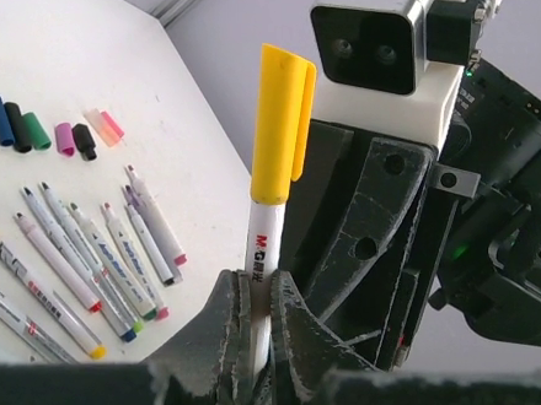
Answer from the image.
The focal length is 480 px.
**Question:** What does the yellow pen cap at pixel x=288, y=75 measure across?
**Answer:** 14 mm

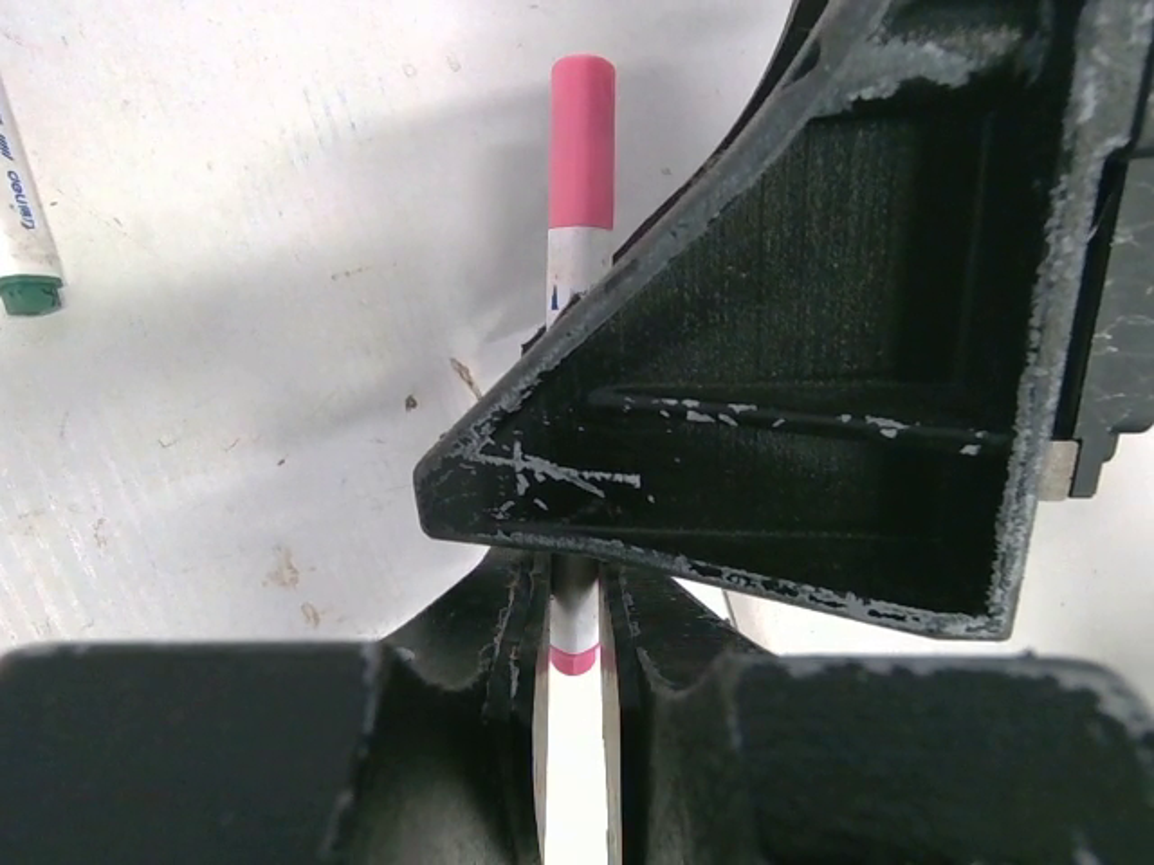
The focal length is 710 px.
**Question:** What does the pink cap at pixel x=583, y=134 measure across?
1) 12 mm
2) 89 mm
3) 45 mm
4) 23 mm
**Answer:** 1

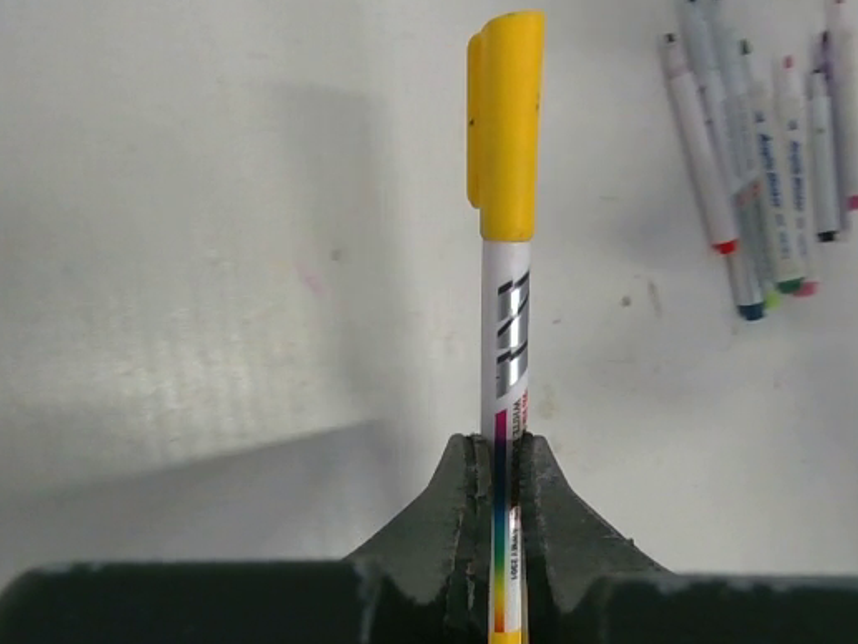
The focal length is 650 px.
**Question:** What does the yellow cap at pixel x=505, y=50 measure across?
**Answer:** 13 mm

